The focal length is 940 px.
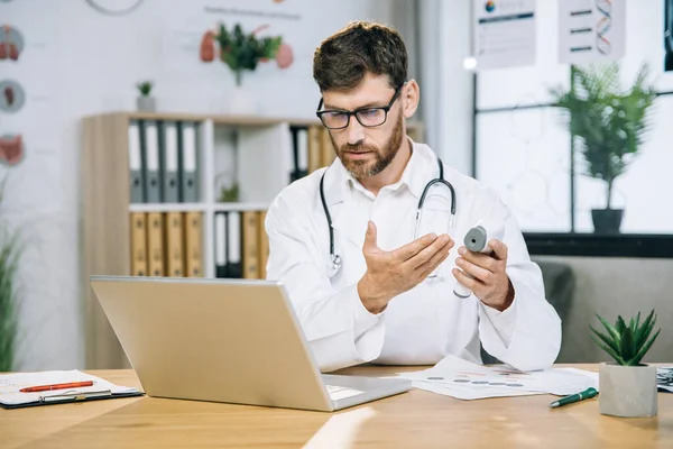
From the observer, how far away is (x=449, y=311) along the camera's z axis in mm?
2229

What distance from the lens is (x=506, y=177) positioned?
14.3 ft

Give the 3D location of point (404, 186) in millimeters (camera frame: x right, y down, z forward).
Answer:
(166, -92, 2293)

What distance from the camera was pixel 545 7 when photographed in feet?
13.7

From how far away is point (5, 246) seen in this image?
3.64 metres

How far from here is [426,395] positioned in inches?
62.7

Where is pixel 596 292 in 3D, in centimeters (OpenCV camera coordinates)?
(80, 21, 289)

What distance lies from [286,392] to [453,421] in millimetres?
265

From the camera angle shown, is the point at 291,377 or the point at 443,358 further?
the point at 443,358

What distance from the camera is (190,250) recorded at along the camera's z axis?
3.78 metres

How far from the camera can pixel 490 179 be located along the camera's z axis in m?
4.46

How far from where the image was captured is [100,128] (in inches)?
145

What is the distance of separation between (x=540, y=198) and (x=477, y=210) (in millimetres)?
1995

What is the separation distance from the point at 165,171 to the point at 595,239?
1748 millimetres

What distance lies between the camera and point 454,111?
4.51 metres

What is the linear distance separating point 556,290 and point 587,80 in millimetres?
1263

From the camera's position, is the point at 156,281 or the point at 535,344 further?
the point at 535,344

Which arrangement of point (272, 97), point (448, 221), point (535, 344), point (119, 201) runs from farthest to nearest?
point (272, 97) > point (119, 201) > point (448, 221) > point (535, 344)

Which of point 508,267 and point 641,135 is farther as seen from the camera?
point 641,135

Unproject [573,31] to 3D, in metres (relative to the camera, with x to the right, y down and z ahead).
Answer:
(1.02, -0.83, 4.03)

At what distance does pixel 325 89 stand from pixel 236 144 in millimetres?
2057

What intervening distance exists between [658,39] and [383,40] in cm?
196

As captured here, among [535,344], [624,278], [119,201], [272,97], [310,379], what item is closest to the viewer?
[310,379]
